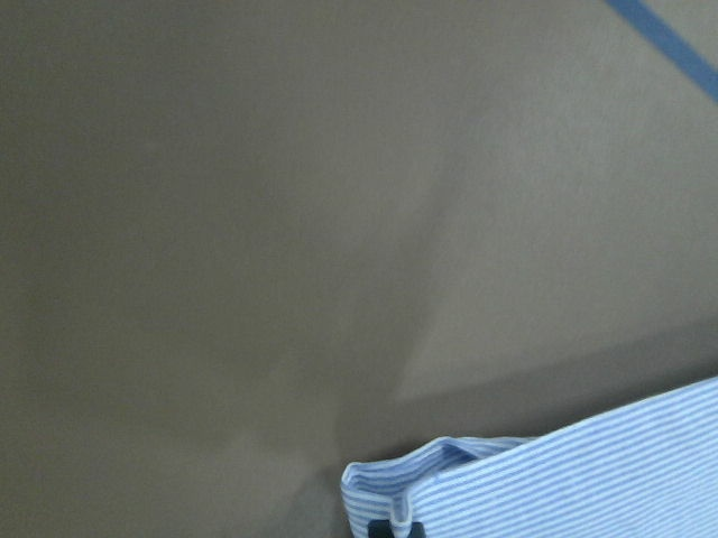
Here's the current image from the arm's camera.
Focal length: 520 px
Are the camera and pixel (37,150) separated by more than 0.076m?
yep
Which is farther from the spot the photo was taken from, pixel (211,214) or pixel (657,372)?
pixel (657,372)
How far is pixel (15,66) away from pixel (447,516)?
0.201m
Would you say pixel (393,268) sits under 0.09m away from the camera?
nope
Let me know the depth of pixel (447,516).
0.175m
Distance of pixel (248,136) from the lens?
0.178m
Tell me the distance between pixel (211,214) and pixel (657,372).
0.187m
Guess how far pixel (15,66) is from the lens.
0.162m
